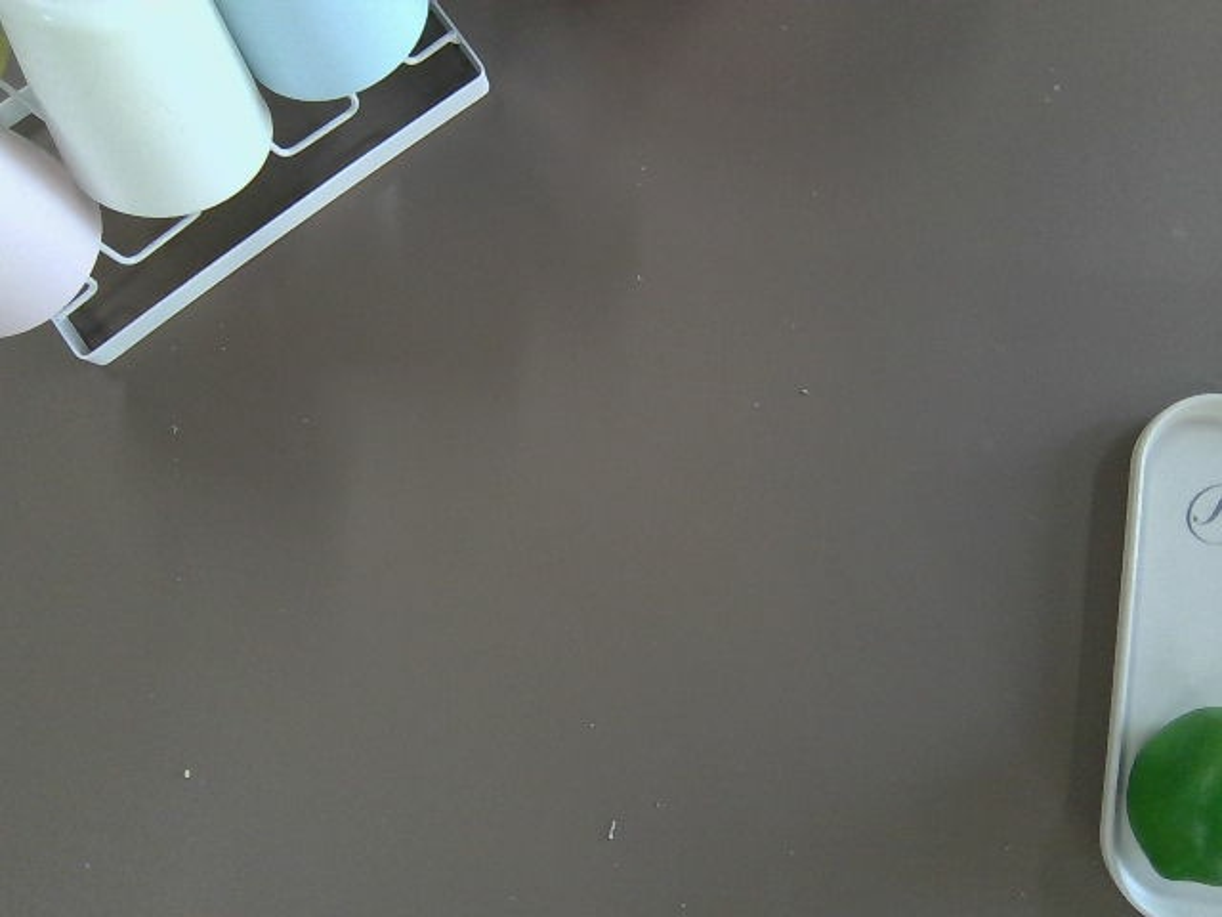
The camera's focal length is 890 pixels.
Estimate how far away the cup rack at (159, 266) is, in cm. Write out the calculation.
Real span ≈ 22.8 cm
Opposite edges: (54, 323), (459, 34)
Apparent span = √((459 − 54)² + (323 − 34)²) = 498 px
Depth = focal length × real span ÷ apparent span = 890 × 22.8 ÷ 498 = 40.7 cm
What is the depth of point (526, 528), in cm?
39.4
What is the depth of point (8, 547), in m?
0.402
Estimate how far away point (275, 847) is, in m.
0.382
